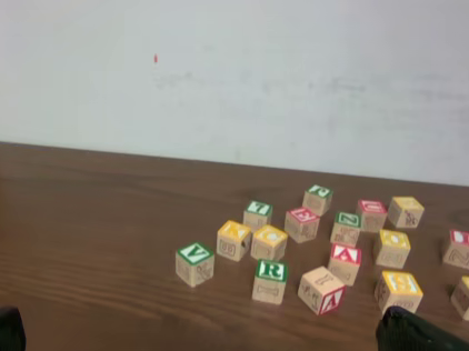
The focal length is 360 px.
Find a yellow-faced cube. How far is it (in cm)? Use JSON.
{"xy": [233, 233], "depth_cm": 40.7}
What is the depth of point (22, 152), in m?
0.66
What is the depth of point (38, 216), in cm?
48.7
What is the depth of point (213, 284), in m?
0.38
